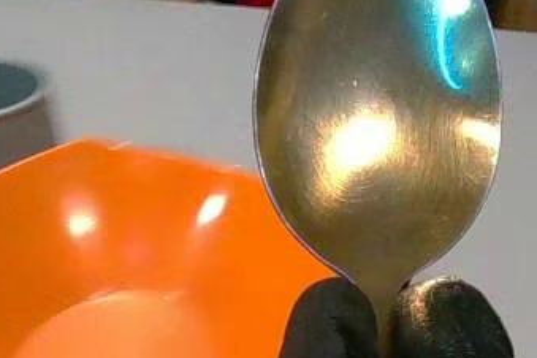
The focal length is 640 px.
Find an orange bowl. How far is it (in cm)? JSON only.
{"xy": [68, 330], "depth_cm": 27.6}
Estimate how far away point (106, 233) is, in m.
0.295
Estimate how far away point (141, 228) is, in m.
0.298
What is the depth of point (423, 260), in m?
0.112
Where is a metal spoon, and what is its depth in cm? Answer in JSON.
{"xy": [380, 106], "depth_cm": 11.5}
